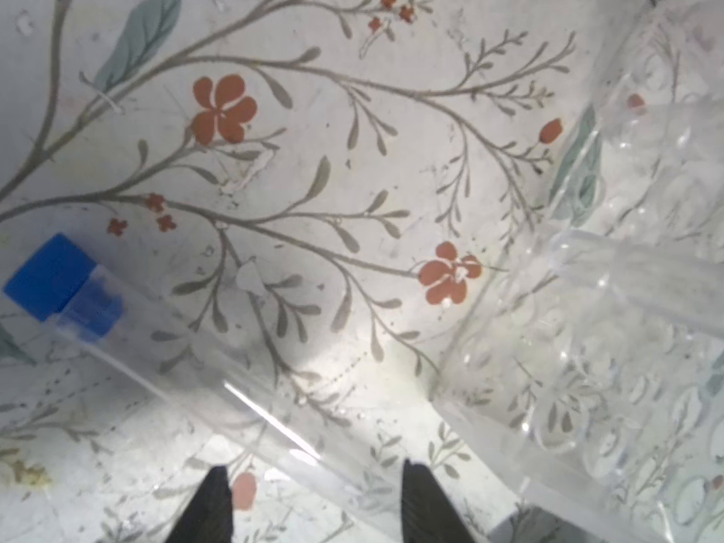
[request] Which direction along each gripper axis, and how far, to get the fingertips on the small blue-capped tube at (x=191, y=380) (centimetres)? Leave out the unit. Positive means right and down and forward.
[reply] -3.0, -0.3, 2.7
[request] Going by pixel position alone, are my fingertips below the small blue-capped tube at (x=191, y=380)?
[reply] yes
